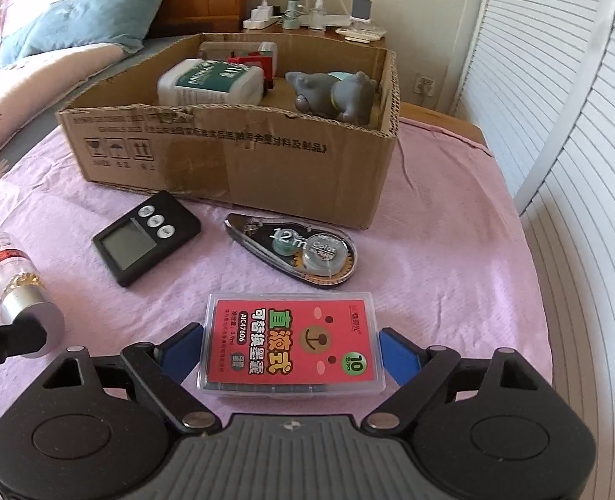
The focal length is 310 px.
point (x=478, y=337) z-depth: 17 cm
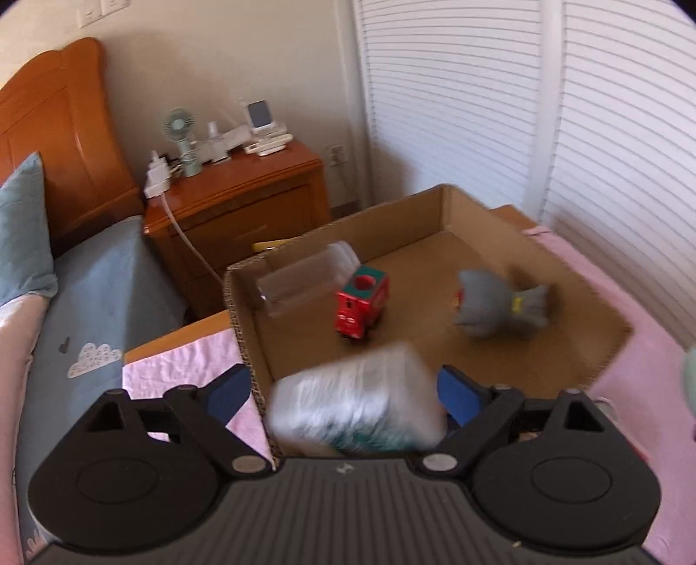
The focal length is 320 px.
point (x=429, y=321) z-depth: 28 cm
